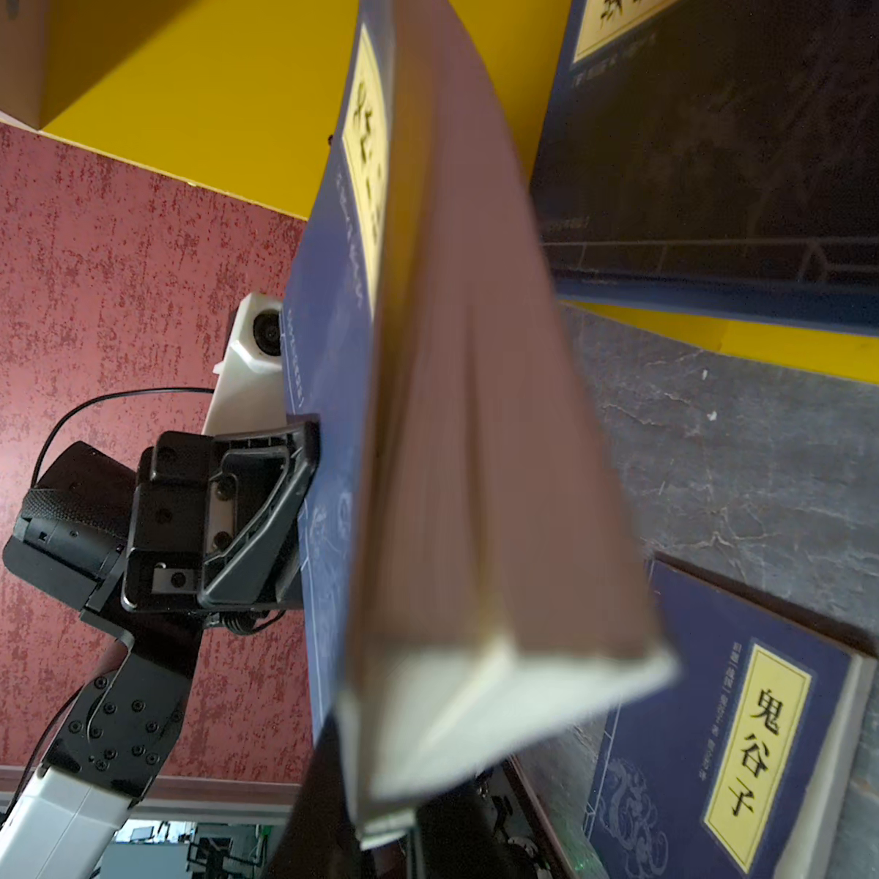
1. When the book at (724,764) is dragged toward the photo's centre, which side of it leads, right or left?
Left.
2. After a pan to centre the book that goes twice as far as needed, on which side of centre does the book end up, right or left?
Left.
